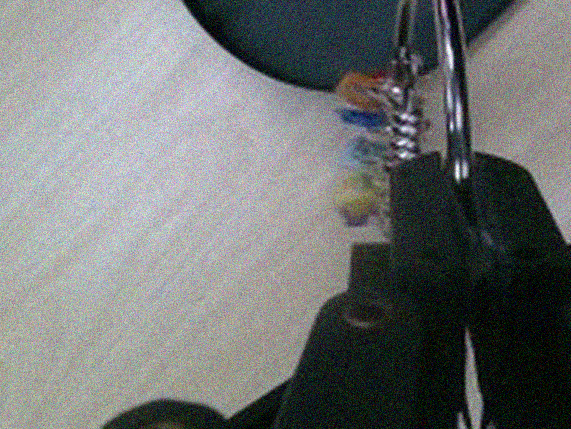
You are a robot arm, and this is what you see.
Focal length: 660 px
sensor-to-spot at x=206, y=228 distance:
12 in
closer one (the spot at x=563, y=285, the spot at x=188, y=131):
the spot at x=563, y=285
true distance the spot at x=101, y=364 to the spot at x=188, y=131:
5 in
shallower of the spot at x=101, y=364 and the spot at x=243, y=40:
the spot at x=243, y=40
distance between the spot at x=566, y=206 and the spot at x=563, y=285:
9 in
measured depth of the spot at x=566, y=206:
12 in
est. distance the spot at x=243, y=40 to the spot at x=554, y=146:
6 in
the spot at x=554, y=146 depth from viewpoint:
11 in
